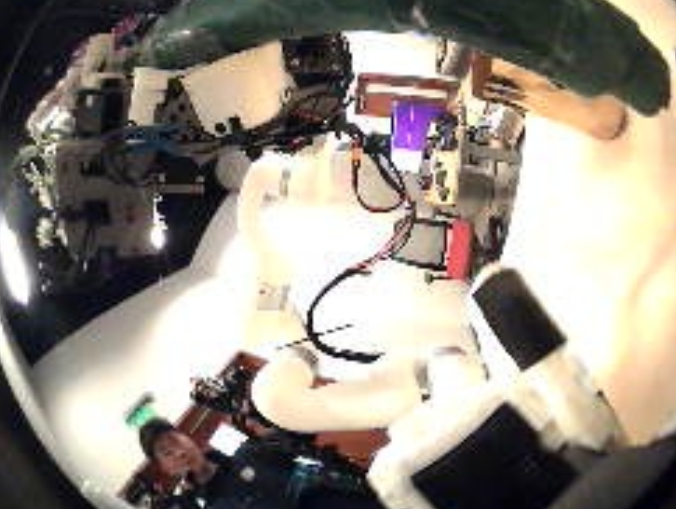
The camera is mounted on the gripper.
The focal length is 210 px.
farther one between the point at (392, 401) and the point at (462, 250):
the point at (462, 250)
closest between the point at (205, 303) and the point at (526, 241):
the point at (526, 241)
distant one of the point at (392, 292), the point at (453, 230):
the point at (392, 292)
